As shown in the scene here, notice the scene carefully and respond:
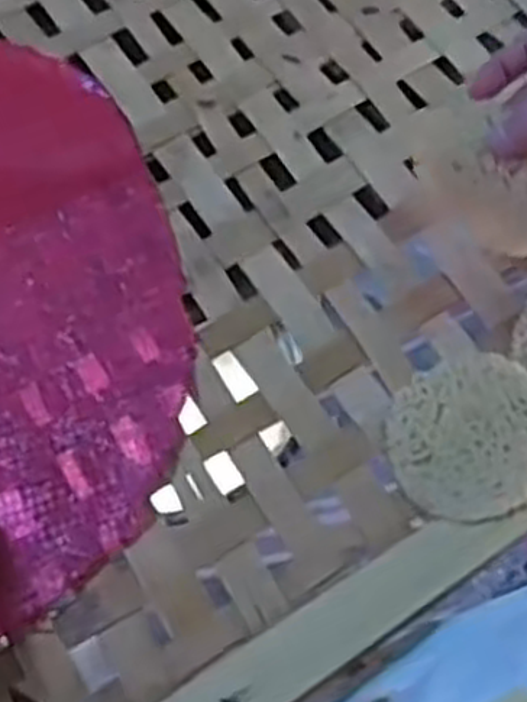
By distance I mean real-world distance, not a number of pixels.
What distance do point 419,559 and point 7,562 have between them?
0.594 ft

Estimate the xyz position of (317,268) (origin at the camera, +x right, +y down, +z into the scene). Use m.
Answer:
(0.028, -0.042, 0.518)

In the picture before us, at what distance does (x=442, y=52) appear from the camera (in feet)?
1.852

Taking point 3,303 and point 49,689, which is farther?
point 3,303

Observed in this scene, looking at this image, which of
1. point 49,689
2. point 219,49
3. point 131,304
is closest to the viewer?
point 49,689

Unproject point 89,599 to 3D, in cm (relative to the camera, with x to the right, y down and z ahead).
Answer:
(-7.5, 10.7, 46.2)

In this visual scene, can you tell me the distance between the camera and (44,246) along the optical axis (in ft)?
1.742

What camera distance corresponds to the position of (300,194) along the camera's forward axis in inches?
21.13

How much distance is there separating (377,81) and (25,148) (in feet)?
0.639

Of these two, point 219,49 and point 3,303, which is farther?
point 219,49

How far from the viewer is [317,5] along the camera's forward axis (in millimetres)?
582

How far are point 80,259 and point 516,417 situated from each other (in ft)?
0.757

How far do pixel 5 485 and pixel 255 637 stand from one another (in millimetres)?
133

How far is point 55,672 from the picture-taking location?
45.3cm

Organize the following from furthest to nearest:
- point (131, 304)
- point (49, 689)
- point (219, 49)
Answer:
point (219, 49) > point (131, 304) > point (49, 689)

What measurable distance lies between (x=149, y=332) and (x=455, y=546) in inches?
7.02

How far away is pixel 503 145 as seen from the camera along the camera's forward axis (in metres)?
0.456

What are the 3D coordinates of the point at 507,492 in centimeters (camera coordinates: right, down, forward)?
(11.0, 6.3, 45.8)

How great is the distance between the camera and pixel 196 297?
1.694 ft

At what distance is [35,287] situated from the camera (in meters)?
0.523

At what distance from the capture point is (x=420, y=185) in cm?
53.1

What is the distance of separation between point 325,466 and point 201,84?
0.755ft

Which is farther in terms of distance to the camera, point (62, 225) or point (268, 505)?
point (62, 225)
